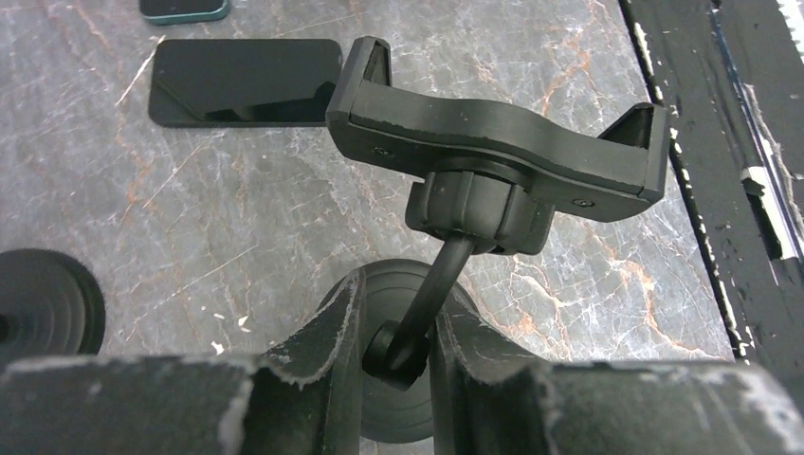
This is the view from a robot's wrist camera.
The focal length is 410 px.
Looking at this frame, should the TCP go left to align with the phone @ 227,82? Yes or no?

yes

Forward distance along the approach axis, fingertips to the phone @ 227,82? Reply in plain English.

Looking down the gripper's axis, the fingertips are behind the phone @ 227,82 by 8.1 in.

